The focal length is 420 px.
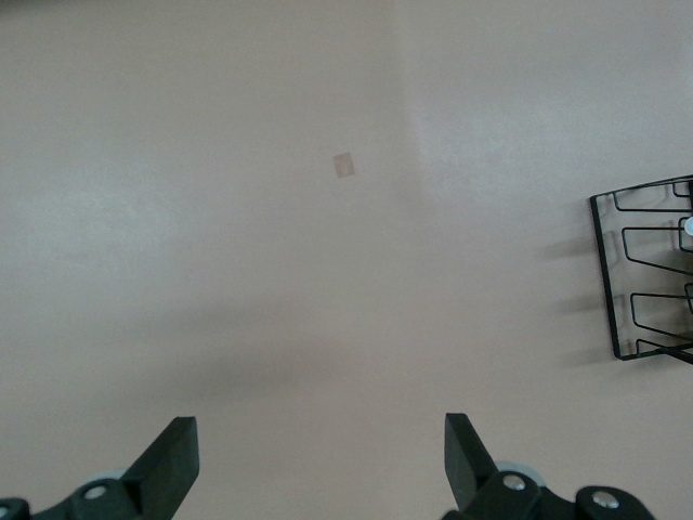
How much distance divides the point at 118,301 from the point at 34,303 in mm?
121

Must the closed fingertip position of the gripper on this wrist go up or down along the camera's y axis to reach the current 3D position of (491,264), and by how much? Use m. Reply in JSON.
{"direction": "up", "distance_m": 0.062}

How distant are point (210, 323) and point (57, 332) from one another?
0.720 ft

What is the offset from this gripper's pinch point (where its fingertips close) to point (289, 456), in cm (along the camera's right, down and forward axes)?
(-7.5, 21.0, 42.9)

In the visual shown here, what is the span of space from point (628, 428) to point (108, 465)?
2.424 feet

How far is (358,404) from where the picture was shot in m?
0.584

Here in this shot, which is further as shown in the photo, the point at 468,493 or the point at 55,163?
the point at 55,163

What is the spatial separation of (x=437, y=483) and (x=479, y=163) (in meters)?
0.448

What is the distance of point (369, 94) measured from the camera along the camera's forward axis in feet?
1.782

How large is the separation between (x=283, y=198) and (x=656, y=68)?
1.665 feet

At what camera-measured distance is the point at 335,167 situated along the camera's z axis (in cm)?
55.4

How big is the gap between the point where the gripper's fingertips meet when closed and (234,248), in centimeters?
43.7

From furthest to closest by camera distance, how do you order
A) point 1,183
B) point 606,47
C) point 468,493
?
point 1,183 → point 606,47 → point 468,493

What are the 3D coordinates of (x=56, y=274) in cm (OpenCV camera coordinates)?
(-40.7, 1.4, 57.7)

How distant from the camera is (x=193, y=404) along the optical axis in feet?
1.936

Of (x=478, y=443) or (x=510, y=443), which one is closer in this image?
(x=478, y=443)

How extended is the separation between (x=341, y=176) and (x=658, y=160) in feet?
1.358

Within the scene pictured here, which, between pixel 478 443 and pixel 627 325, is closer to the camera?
pixel 478 443

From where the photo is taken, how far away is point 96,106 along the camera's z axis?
1.818ft

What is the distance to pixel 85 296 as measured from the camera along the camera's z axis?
22.81 inches

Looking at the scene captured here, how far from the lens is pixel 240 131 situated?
55.2 centimetres

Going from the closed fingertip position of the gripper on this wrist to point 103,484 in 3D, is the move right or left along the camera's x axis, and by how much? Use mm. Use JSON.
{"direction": "left", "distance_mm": 51}

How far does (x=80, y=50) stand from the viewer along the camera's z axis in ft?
1.796

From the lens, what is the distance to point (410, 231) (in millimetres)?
559

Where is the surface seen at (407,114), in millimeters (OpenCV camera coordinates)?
(75, -195, 544)

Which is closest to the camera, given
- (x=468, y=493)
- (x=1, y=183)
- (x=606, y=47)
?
(x=468, y=493)

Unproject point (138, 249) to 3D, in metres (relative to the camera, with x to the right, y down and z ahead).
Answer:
(-0.290, -0.021, 0.571)
